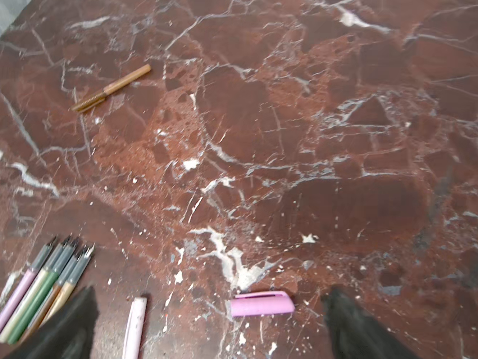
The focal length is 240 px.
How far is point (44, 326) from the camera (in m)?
0.072
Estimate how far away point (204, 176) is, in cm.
30.3
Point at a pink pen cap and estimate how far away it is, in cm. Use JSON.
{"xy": [260, 303], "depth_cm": 23.0}
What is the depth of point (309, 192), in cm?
26.8
